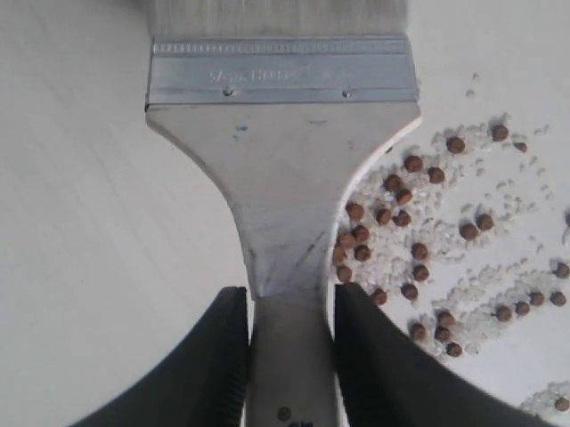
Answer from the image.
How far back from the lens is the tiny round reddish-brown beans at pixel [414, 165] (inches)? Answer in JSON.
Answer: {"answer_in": 7.8}
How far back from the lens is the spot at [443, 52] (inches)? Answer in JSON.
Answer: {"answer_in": 7.6}
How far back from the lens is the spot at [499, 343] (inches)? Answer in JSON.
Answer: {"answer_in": 9.0}
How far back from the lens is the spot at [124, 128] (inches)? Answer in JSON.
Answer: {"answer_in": 7.1}
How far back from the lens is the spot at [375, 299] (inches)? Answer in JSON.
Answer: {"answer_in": 8.3}
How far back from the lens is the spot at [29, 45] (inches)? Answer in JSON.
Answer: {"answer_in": 6.6}
